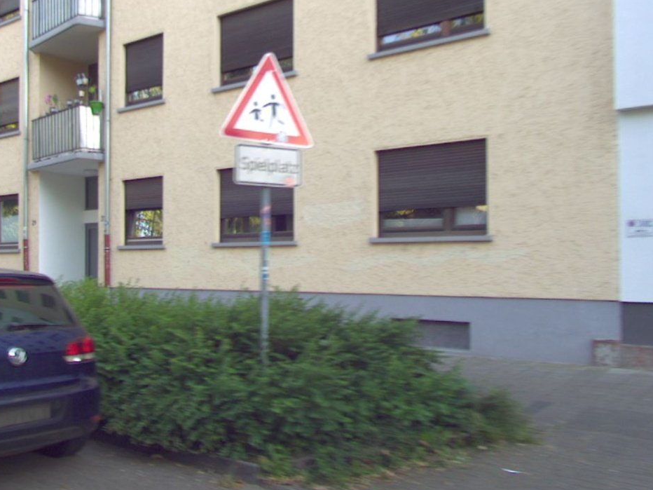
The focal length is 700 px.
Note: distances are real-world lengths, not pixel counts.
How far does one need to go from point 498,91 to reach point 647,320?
11.0 ft

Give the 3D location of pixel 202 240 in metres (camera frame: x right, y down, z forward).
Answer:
(-2.27, -0.08, 12.51)

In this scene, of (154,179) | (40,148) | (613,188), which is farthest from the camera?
(40,148)

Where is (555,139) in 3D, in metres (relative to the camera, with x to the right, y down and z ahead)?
(2.88, -1.31, 9.25)

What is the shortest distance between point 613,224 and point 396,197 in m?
2.97

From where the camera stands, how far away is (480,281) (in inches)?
383

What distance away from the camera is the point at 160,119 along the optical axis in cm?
1318

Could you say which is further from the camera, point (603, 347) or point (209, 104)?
point (209, 104)

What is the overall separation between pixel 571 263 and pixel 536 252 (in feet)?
1.47

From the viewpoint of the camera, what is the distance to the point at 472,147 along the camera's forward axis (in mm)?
9912

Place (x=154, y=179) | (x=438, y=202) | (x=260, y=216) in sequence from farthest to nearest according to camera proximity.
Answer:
1. (x=154, y=179)
2. (x=260, y=216)
3. (x=438, y=202)

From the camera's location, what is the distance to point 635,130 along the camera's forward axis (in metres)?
8.74

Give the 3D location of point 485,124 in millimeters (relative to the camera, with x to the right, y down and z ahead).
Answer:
(2110, -1578, 9702)

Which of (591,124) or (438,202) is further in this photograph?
(438,202)

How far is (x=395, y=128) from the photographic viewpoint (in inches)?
411

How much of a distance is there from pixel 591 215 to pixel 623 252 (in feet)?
1.82

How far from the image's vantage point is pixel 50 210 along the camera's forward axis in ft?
51.2

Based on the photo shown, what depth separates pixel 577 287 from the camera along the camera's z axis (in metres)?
9.04

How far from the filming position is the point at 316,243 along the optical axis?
1116 cm

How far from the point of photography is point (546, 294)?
30.2 ft

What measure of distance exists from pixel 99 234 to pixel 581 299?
9.36 meters

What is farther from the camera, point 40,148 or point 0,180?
point 0,180

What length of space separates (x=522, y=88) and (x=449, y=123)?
40.9 inches
